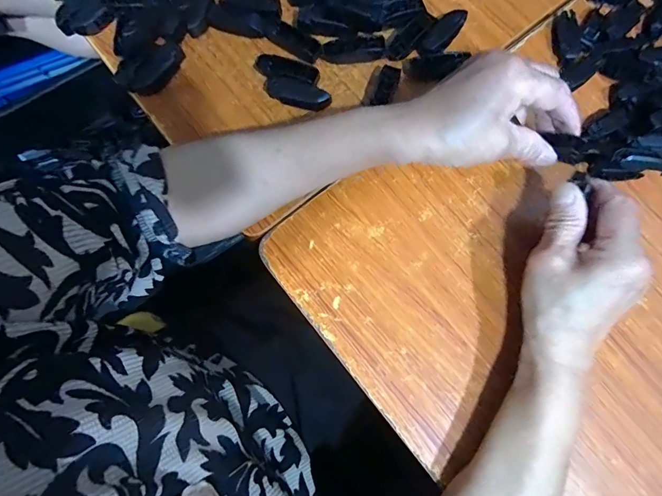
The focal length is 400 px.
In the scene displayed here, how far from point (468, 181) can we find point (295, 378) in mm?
250

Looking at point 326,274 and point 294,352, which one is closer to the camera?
point 326,274

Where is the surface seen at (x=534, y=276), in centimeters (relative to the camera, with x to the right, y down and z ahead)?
(13.7, 1.9, 25.9)

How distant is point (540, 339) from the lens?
0.25 metres

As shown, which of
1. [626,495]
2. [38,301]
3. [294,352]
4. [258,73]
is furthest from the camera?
[294,352]

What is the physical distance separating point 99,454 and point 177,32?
0.34 meters

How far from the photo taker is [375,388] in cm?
31.0

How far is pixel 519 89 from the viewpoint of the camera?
0.26 meters

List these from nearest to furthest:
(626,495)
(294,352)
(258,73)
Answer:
(626,495)
(258,73)
(294,352)

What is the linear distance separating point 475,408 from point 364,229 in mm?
166

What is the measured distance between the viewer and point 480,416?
0.978ft

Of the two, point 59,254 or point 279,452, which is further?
point 279,452

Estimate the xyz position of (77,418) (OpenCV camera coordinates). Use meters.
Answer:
(-0.122, 0.082, 0.203)

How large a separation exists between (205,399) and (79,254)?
4.86 inches

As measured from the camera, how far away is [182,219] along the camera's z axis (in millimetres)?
299

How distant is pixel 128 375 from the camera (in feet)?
0.82

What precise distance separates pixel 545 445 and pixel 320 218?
23.0cm

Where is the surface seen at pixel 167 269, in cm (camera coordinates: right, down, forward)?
(-12.6, 1.7, 32.1)

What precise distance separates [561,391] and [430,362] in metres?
0.09

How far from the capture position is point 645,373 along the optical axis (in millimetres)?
301

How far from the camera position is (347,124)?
28.4cm

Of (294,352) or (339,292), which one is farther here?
(294,352)

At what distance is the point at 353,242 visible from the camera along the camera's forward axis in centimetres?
33.4
